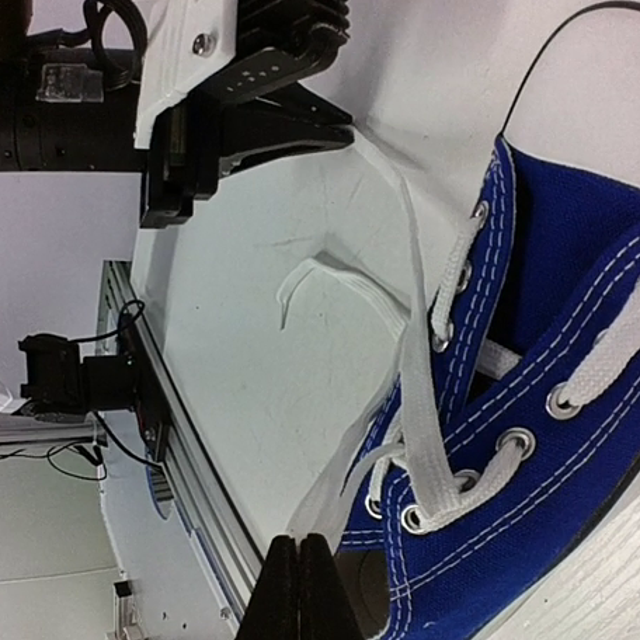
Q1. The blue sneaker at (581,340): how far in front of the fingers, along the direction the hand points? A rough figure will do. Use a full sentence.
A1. The axial distance from the jaws to the blue sneaker at (581,340) is 0.02 m.

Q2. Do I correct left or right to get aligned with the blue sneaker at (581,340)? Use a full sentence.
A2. In this image, the blue sneaker at (581,340) sits on the gripper's right.

